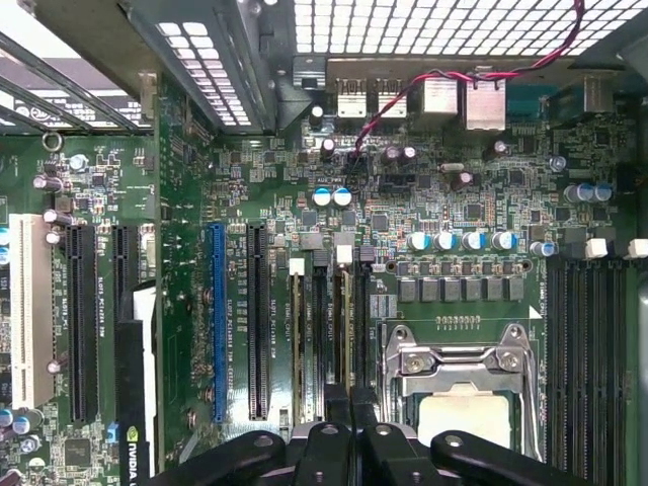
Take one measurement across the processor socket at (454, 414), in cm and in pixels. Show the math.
Physical size ≈ 4.3 cm
Endpoints: (419, 413), (509, 416)
Size in the image = sqrt((509 - 419)^2 + (416 - 413)^2) = 90 px
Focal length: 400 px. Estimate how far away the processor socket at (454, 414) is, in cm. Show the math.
Depth = focal length * physical size / size in the image = 400 * 4.3 / 90 = 19.1 cm
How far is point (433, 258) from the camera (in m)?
0.19
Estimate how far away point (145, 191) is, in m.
0.19
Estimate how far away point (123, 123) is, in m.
0.17
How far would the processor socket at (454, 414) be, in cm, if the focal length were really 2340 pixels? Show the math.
Depth = focal length * physical size / size in the image = 2340 * 4.3 / 90 = 111.8 cm
